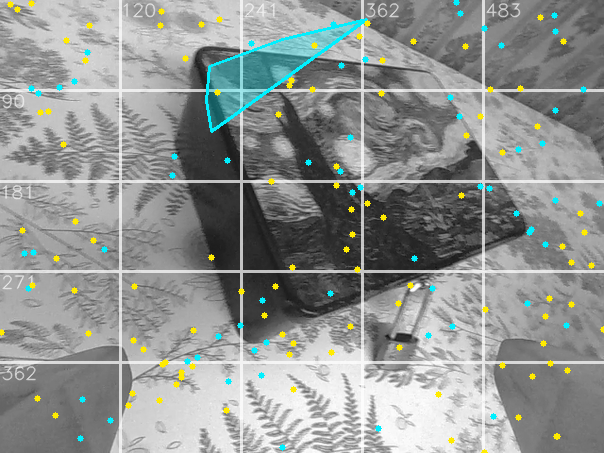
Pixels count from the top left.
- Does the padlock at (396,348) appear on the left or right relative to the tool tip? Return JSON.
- {"estimate": "right"}
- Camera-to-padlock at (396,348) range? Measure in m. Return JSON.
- {"estimate_m": 0.271}
